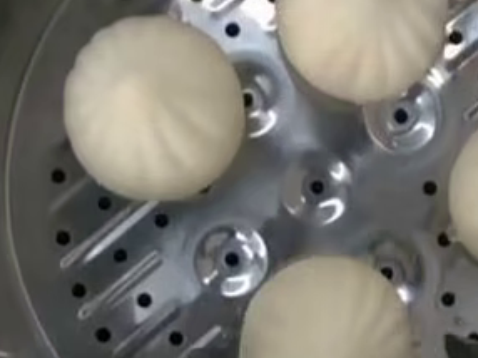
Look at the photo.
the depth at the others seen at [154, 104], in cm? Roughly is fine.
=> I'd estimate 21 centimeters.
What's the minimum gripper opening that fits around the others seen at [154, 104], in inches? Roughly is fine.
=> Something like 3 inches.
